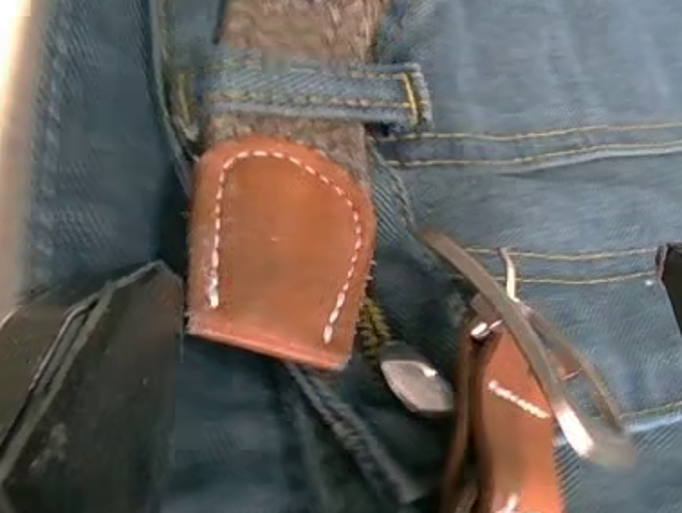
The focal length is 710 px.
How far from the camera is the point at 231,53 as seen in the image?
12.1 centimetres

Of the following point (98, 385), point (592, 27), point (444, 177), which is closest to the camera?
point (98, 385)

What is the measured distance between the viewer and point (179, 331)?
10.1 cm

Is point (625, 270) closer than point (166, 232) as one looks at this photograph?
No

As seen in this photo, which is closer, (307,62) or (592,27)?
(307,62)

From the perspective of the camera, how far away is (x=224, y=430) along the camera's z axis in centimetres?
10.9

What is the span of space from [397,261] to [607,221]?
0.074m

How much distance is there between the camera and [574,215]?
17.5 centimetres

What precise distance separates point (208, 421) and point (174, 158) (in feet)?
0.144

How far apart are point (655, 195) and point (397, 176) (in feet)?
0.294

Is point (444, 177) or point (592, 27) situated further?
point (592, 27)

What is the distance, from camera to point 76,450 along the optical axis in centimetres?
6.8

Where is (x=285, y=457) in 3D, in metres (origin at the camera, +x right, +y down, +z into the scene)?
(-0.008, 0.030, 0.110)

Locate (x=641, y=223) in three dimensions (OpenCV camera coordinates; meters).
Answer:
(0.080, -0.009, 0.186)

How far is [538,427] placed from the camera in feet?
0.344

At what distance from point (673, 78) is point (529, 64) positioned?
7.5 cm

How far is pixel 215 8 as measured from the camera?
0.131 m

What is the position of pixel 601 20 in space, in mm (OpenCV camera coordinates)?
(86, -77, 225)

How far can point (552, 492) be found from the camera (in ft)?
0.331

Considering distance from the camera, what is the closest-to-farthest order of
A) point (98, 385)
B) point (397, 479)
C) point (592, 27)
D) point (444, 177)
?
point (98, 385) < point (397, 479) < point (444, 177) < point (592, 27)

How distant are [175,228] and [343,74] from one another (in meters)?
0.041

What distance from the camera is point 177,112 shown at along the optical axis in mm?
121
